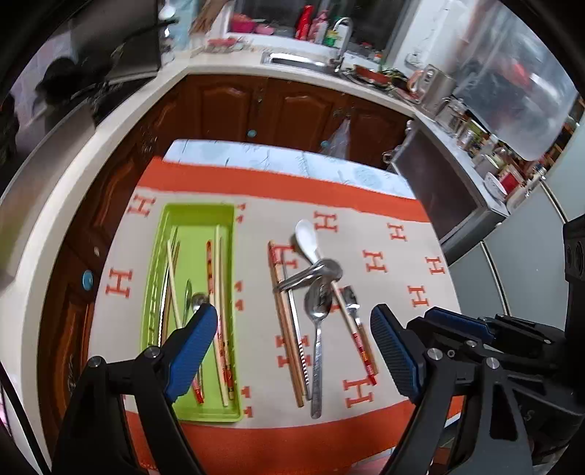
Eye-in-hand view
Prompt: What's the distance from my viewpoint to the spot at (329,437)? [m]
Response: 0.223

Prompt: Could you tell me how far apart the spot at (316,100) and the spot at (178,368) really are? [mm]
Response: 1064

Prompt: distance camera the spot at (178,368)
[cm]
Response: 7.0

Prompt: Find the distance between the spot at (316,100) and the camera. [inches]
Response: 33.5

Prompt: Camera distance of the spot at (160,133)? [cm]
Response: 60.8

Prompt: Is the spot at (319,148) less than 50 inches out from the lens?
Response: yes

